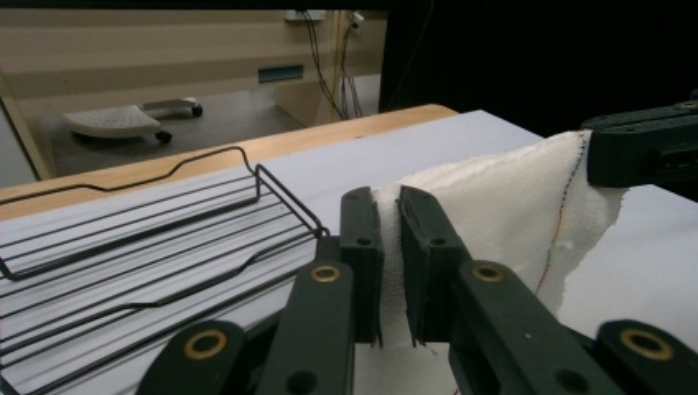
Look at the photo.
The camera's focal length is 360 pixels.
For this image, determine the depth of the cloth @ (x=501, y=204).
0.13 m.
In this picture, how far from the camera is the spot at (x=555, y=334)?
0.05 m.
Who's farther from the camera here, the spot at (x=339, y=306) or the spot at (x=488, y=209)?
The spot at (x=488, y=209).
depth from camera for the spot at (x=221, y=130)
1.84 m.
Please tell me the depth of the spot at (x=591, y=285) as seen from the camera.
0.31 m.
How far do you reckon the spot at (x=591, y=285) is from the cloth @ (x=501, y=204)?
0.26 m.
Under 0.7 m from the camera, the spot at (x=440, y=91)? (Y/N)
N.
